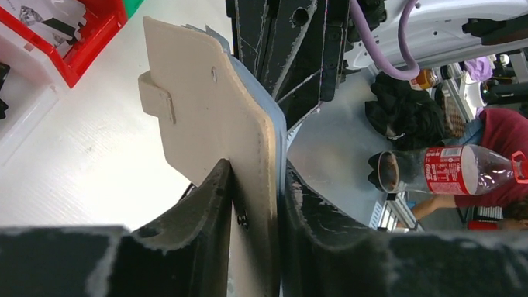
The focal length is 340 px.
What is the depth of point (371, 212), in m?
0.85
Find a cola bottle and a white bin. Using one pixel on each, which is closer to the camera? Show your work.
Cola bottle: pixel (457, 169), depth ~ 68.5 cm
White bin: pixel (35, 87), depth ~ 37.3 cm
Compare the depths: 37.3 < 68.5
Closer to the camera: white bin
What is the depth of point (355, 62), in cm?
56.8
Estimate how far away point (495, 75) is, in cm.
131.9
